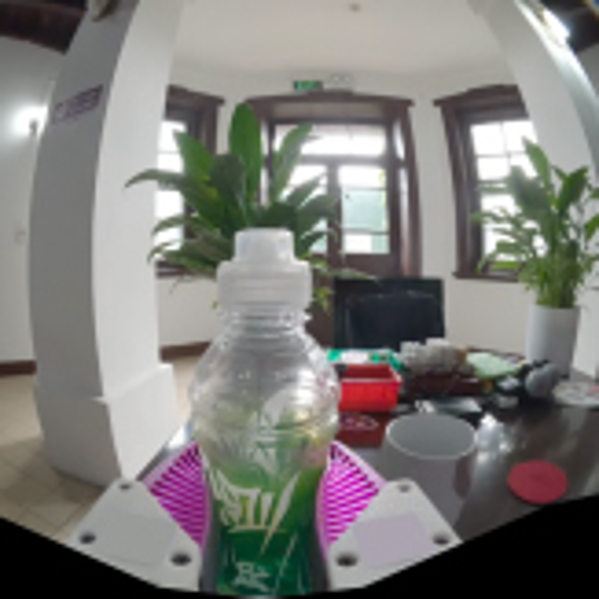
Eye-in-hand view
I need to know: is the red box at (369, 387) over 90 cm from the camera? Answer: no
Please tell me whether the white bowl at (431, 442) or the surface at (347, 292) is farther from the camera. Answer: the surface at (347, 292)
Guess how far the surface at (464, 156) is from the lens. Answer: roughly 311.5 cm
